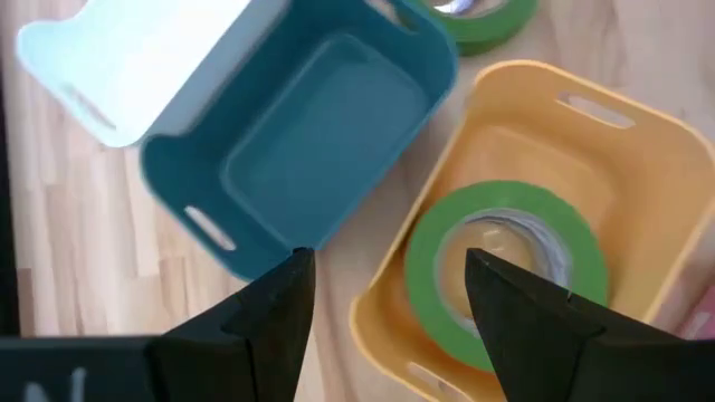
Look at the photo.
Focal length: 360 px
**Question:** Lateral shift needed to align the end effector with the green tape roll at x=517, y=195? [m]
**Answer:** Around 0.09 metres right.

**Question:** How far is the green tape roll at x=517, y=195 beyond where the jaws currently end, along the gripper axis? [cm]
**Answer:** 12 centimetres in the pointing direction.

